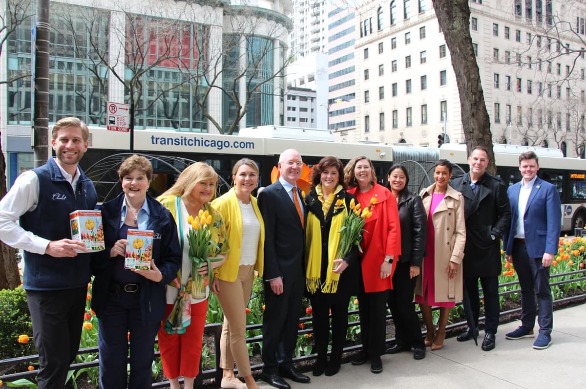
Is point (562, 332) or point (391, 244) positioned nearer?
point (391, 244)

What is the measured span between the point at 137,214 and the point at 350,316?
10.2 feet

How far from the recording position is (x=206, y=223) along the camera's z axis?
11.1 feet

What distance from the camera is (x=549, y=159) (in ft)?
57.8

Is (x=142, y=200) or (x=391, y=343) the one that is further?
(x=391, y=343)

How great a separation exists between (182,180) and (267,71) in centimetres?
2951

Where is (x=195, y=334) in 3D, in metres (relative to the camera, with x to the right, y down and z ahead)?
(-0.72, 1.04, 3.57)

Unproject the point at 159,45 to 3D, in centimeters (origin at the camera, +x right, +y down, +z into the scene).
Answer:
(-712, -793, 2564)

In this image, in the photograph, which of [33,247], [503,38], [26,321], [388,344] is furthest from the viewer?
[503,38]

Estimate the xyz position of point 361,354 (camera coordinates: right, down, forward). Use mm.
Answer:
(652, 1527, 4605)

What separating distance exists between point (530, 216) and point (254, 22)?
1974 cm

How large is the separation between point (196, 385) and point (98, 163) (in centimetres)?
753

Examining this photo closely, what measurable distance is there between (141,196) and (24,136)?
26057mm

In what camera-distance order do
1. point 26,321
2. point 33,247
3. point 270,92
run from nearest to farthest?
point 33,247 < point 26,321 < point 270,92

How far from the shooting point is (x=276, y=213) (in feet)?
13.4

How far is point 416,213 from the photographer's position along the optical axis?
4.75m

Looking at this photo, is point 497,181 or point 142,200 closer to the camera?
point 142,200

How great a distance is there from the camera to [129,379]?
3230mm

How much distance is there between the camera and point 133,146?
29.8 feet

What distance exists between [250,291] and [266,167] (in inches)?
339

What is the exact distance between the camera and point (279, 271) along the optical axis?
4.02m

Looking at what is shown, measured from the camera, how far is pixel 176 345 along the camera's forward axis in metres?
3.56

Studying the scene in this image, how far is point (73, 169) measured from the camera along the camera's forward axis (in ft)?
10.2
